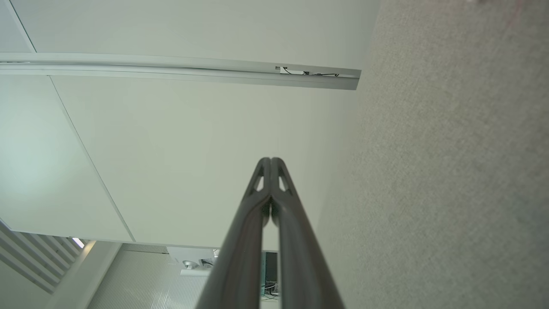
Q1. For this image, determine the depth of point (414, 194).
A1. About 0.189 m.

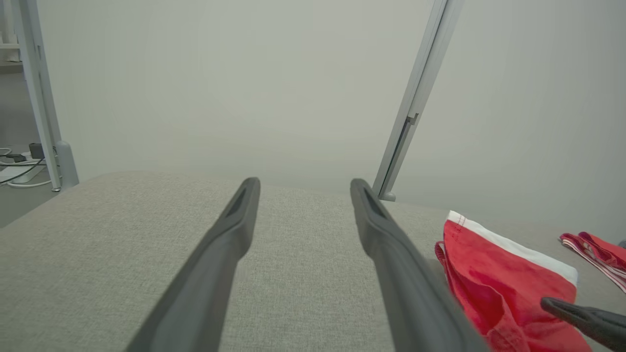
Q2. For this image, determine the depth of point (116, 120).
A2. About 0.691 m.

